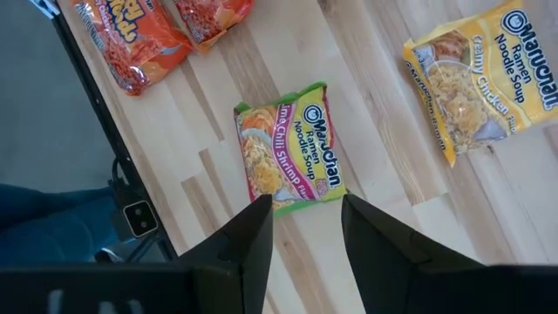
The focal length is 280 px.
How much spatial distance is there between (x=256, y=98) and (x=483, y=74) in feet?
0.802

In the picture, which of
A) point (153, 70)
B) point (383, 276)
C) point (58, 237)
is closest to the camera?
point (383, 276)

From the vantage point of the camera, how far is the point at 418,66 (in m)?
0.292

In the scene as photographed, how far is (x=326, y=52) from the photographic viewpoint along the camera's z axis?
1.101 feet

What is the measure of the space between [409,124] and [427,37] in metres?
0.093

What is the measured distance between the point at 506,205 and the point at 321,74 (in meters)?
0.260

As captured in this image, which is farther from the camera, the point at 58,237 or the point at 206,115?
the point at 58,237

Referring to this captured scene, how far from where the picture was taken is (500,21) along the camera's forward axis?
0.266 meters

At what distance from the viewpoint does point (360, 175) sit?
34.3 cm

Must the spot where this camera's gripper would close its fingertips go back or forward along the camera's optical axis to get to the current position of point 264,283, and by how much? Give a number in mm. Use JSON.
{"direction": "back", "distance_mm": 22}

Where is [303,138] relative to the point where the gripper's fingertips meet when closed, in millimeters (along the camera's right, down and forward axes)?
(12, -41, 203)

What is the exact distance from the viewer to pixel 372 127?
1.096 ft

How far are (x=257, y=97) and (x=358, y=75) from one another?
12.6cm

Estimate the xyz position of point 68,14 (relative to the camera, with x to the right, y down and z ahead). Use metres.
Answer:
(-0.303, -0.203, 0.391)

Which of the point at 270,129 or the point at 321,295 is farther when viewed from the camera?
the point at 321,295

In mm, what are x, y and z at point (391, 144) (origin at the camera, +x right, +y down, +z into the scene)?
(128, -17, 332)

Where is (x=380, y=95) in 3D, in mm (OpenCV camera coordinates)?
(114, -74, 329)

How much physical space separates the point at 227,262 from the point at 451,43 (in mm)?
316

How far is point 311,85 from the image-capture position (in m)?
0.343

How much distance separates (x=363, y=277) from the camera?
84 millimetres

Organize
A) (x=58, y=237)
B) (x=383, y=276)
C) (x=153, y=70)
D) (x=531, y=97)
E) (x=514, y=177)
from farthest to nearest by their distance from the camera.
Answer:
(x=58, y=237)
(x=153, y=70)
(x=514, y=177)
(x=531, y=97)
(x=383, y=276)

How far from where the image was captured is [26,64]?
1.329 m

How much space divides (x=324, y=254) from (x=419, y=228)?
12.0cm

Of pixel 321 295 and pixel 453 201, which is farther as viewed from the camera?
pixel 321 295

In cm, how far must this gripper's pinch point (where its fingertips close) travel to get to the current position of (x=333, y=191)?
20.9

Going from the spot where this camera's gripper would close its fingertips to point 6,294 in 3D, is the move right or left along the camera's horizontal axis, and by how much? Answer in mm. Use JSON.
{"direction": "left", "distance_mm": 46}

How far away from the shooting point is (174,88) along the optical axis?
378 millimetres
